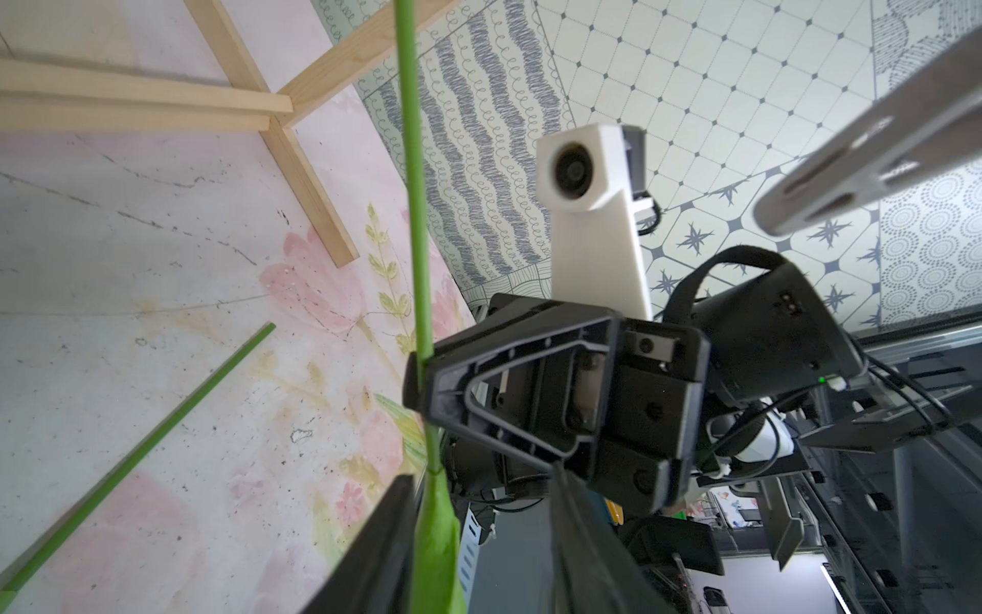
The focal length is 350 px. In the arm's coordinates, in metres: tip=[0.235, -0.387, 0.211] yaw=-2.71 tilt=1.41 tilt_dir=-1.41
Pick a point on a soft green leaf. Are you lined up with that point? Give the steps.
Soft green leaf: pixel (435, 543)
Where the gripper would land if lowered vertically: (142, 571)
Offset right in the picture: about 0.007 m
Offset up in the picture: about -0.007 m, after correcting for the viewing angle (in raw pixels, the point is above the landing spot)
Picture right, in the arm's axes = (cos(yaw), sin(yaw)) = (cos(-2.71), sin(-2.71)) = (-0.908, -0.418)
Picture up, in the arm's axes = (-sin(yaw), cos(yaw)) = (0.418, -0.908)
Move = offset right * picture right + offset up * picture up = 0.007 * (-0.908, -0.418) + (-0.007) * (0.418, -0.908) = (-0.009, 0.003) m
Goal = tip + move = (0.235, -0.387) + (-0.009, 0.003) = (0.226, -0.384) m
Distance to move = sqrt((-0.009)^2 + 0.003^2) = 0.009 m
Lined up (within 0.02 m)? 0.009 < 0.02, so yes
